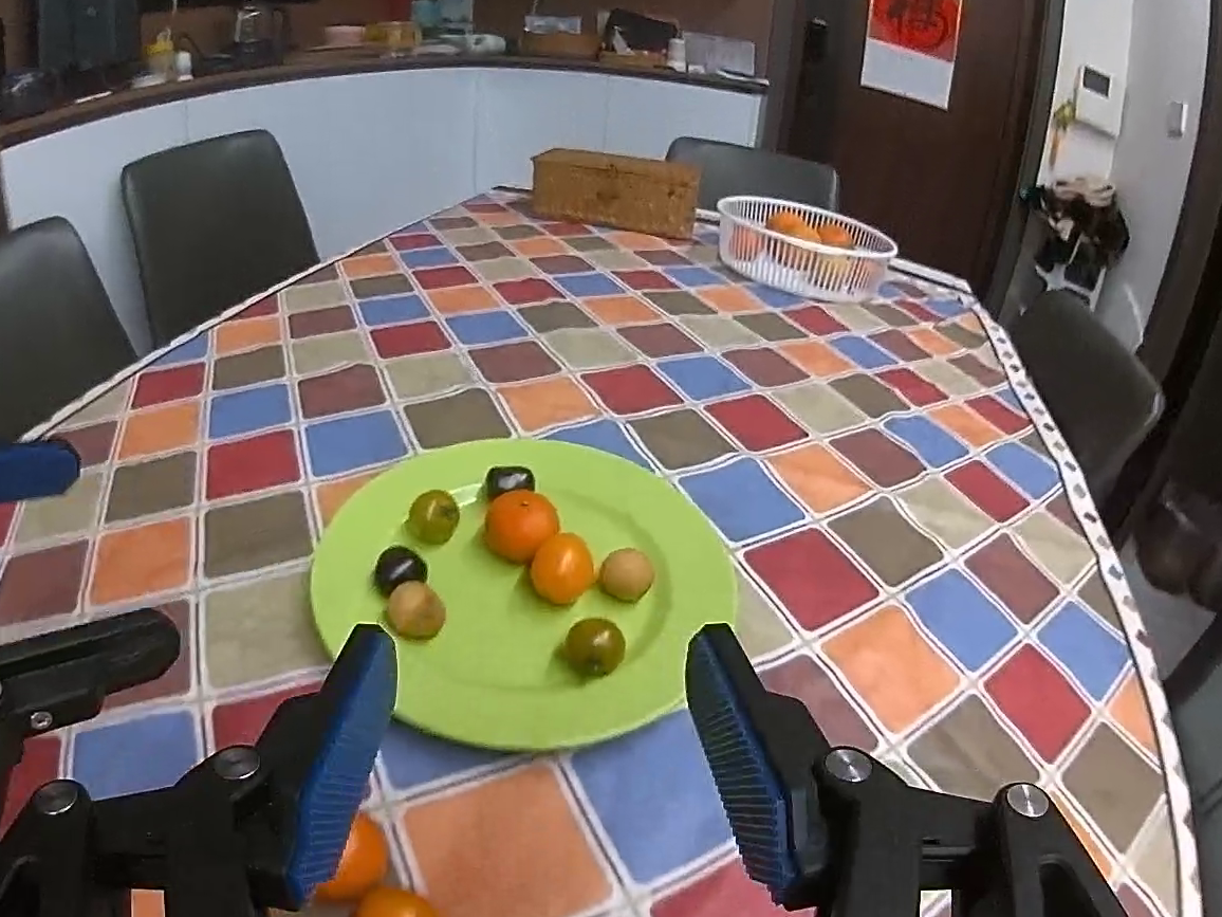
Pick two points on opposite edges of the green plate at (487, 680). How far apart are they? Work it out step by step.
Physical span ≈ 21.5 cm
Edges: (310, 594), (735, 594)
Apparent span = 735 − 310 = 425 px
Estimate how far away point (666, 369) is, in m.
0.562
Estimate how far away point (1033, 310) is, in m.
0.683
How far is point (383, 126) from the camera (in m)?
1.476
